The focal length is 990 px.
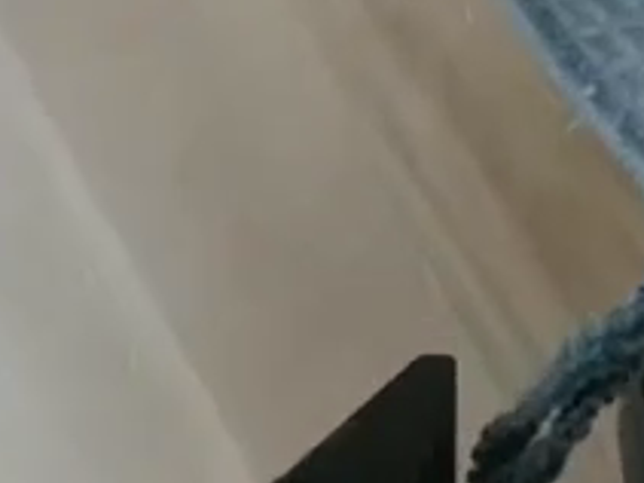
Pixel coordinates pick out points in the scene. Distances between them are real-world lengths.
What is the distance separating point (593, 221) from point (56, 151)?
0.10m

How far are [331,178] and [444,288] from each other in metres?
0.03

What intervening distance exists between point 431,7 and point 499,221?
0.04m

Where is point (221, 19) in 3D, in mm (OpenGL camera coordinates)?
(-16, 37, -170)

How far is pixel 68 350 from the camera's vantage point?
0.19 m

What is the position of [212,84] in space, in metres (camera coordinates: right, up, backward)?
(-0.018, 0.027, -0.173)

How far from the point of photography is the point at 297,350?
0.17 metres

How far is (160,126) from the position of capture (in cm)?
17.7

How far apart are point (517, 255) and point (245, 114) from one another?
5.2 centimetres

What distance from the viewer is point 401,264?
0.540ft

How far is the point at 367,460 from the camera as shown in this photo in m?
0.08

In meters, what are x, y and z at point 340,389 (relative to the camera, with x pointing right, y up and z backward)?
(0.004, -0.025, -0.171)

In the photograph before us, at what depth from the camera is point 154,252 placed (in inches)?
7.10

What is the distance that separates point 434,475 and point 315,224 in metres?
0.09

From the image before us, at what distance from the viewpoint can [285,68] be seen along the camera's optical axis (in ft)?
0.55

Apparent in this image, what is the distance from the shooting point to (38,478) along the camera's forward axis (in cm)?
19.5

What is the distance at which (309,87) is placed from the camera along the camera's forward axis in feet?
0.55

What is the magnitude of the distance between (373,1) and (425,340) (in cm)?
5.6
